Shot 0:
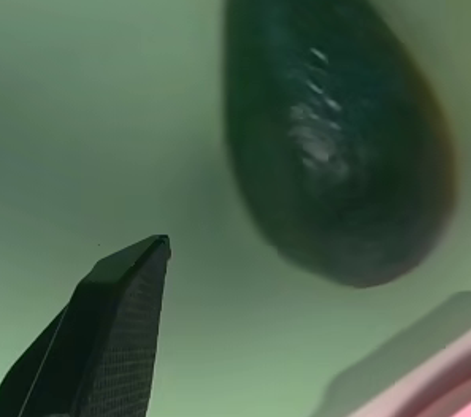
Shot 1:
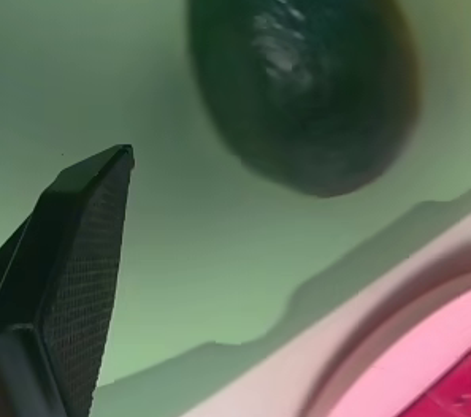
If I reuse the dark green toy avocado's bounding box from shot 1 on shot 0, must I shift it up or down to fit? Down.
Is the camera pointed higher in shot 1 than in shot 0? No.
